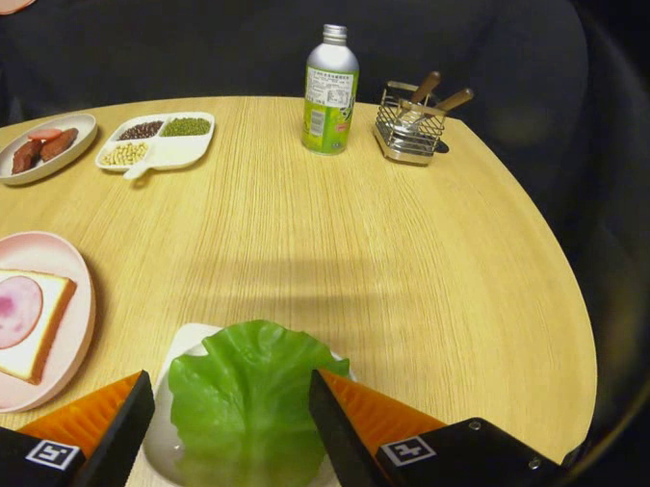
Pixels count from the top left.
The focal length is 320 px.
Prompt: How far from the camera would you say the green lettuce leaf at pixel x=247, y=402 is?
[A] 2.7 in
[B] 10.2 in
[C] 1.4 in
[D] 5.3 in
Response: D

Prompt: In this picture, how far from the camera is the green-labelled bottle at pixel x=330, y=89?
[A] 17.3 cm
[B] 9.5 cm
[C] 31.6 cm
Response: C

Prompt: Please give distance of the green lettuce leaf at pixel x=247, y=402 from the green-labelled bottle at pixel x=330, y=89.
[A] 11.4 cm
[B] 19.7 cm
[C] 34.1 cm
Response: C

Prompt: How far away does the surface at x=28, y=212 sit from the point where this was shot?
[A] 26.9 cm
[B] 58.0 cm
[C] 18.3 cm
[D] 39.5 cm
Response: A

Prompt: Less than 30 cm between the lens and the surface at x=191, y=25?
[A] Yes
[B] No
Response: B

